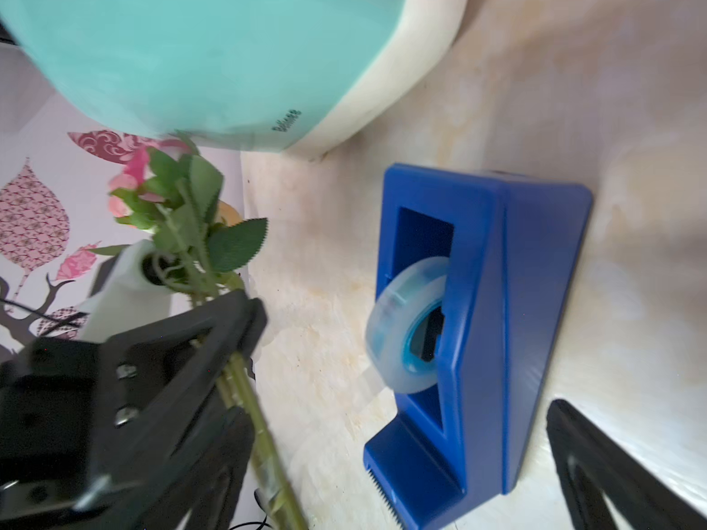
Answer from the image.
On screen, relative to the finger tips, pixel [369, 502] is lower.
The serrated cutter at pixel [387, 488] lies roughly 0.062 m from the fingertips.
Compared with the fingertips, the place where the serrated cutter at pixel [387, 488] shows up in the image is lower.
